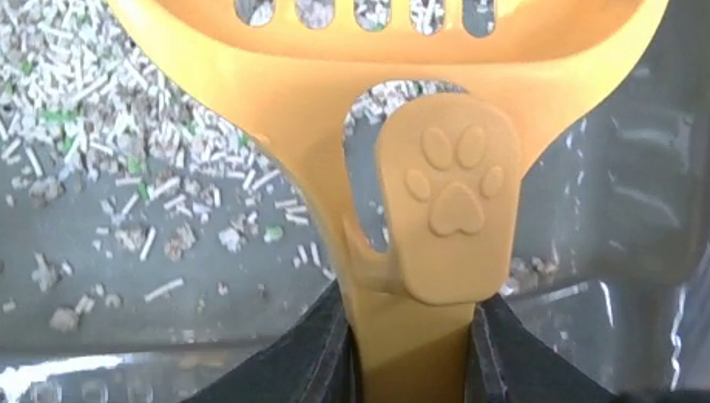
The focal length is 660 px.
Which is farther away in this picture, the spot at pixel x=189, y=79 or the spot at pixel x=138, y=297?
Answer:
The spot at pixel x=138, y=297.
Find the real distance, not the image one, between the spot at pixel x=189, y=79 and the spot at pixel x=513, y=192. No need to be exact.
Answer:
About 5 centimetres.
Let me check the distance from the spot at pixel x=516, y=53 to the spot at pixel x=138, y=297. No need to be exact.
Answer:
About 15 centimetres.
